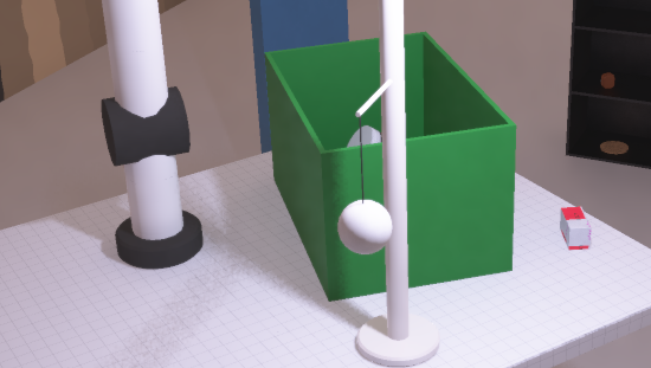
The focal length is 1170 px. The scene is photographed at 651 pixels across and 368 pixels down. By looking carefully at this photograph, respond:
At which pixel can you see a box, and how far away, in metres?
[575, 228], 1.641 metres

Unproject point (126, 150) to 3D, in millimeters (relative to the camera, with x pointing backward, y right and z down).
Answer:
(-1581, -270, -45)

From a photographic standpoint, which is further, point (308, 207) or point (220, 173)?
point (220, 173)

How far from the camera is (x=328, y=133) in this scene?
6.151ft

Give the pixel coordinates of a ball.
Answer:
(365,227)

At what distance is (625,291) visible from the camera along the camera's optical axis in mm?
1555

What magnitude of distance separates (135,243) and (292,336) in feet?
0.991

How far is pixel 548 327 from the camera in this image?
1490 millimetres

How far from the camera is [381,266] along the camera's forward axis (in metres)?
1.561

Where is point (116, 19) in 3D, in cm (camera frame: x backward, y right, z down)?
(-151.7, -27.2, -21.4)

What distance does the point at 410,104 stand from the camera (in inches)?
74.29

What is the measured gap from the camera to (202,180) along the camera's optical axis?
1.906 m

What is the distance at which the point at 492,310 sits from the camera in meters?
1.530

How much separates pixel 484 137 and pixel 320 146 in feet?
0.702

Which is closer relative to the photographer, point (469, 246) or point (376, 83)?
point (469, 246)

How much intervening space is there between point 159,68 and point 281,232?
32.8cm

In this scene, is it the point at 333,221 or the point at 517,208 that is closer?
the point at 333,221

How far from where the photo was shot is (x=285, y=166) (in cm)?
175.5

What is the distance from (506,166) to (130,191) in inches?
20.61
